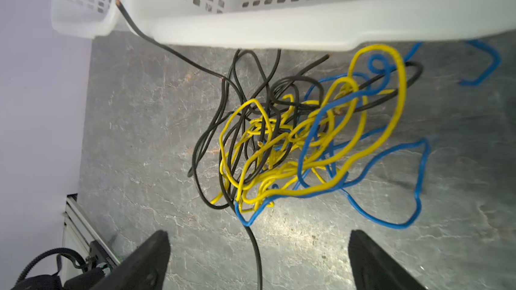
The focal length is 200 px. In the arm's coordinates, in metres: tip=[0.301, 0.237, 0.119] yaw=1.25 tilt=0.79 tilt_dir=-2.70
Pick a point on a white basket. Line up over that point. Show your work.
White basket: pixel (266, 13)
Going straight down, the gripper lands at: (324, 192)
Offset right in the image ~ 0.008 m (measured parallel to the ground, though from here the point appears left of the landing spot)
Offset up in the image ~ 0.100 m
Image right, in the arm's axes = (cos(yaw), sin(yaw)) = (cos(1.25), sin(1.25)) = (0.315, 0.949)
Image up, in the arm's axes = (-sin(yaw), cos(yaw)) = (-0.949, 0.315)
Move = offset right * image right + offset up * image up = 0.008 * (0.315, 0.949) + 0.100 * (-0.949, 0.315) = (-0.092, 0.039) m
New position = tip + move = (0.301, 0.237) + (-0.092, 0.039) = (0.209, 0.276) m
Length of the move = sqrt((-0.092)**2 + 0.039**2) = 0.100 m
Lined up before the move (within 0.02 m)? 0.100 >= 0.02, so no
